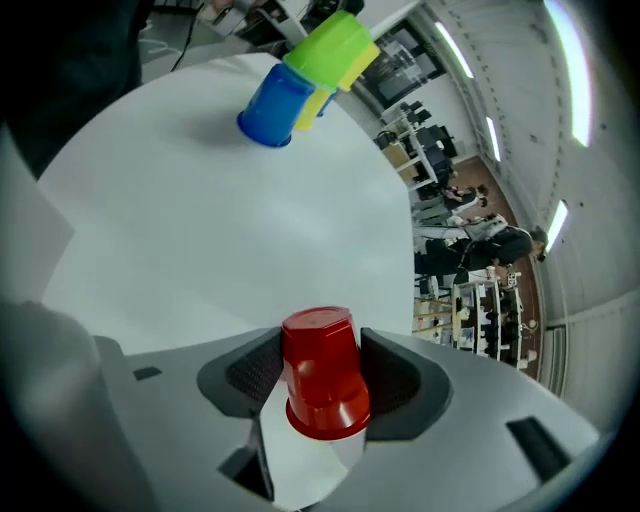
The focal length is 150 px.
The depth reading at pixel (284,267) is 140 mm.
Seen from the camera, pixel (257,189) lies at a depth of 136 mm.
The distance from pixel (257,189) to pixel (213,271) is 87 mm.
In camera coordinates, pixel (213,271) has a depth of 102 mm.
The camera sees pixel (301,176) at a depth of 175 mm.
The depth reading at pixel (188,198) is 96 mm.
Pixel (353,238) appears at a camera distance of 214 mm.
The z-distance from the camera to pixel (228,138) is 123 mm.
